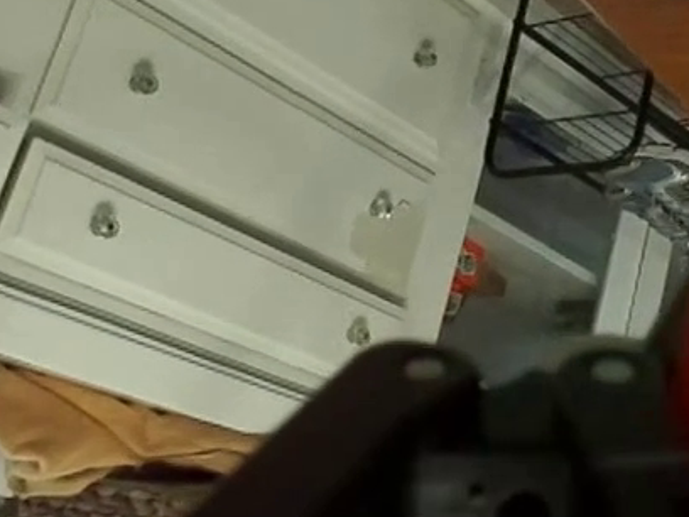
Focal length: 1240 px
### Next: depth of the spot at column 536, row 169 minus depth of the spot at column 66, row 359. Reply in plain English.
Depth-wise, the spot at column 536, row 169 exceeds the spot at column 66, row 359 by 1.6 ft.

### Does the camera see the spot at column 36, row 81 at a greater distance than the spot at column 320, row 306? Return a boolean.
False

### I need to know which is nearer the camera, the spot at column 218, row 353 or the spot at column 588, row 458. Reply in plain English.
When the spot at column 218, row 353 and the spot at column 588, row 458 are compared by distance to the camera, the closer is the spot at column 588, row 458.

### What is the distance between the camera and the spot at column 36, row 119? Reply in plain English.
The camera sees the spot at column 36, row 119 at a depth of 5.4 ft.

